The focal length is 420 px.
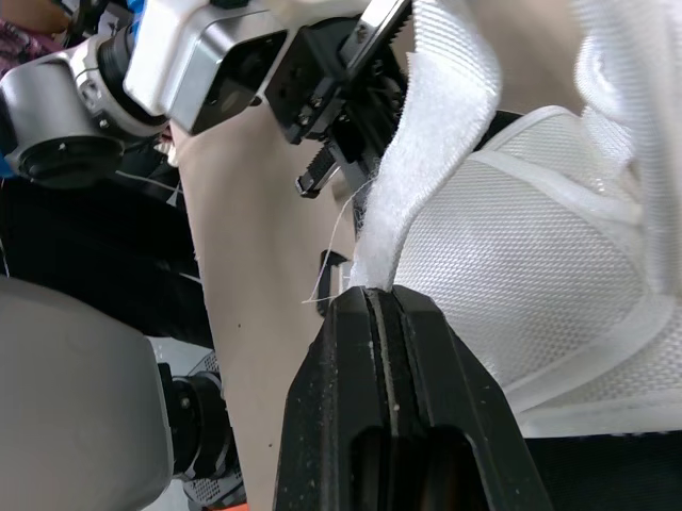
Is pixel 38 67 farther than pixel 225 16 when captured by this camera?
Yes

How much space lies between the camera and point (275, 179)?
277 mm

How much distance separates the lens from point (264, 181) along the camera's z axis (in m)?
0.28

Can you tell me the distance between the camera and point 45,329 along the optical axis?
261 millimetres

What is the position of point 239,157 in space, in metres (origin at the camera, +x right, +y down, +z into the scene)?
(-0.076, -0.076, 0.310)

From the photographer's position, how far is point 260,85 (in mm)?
163

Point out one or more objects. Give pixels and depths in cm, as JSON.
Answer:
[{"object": "white strap", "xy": [436, 149], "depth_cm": 8.2}]

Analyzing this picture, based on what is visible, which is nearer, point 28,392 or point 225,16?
point 225,16

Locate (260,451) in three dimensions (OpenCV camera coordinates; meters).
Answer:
(-0.044, 0.106, 0.227)

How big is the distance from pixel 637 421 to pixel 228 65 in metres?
0.15

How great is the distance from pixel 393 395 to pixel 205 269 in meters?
0.27

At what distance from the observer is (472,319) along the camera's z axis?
11.4 centimetres

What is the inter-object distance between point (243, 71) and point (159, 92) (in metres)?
0.03

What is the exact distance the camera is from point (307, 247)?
0.24 metres

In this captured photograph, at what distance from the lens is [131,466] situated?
0.26m

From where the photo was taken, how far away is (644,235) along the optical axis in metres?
0.10

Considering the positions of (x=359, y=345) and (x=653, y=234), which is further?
(x=653, y=234)

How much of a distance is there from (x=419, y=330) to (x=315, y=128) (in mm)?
121
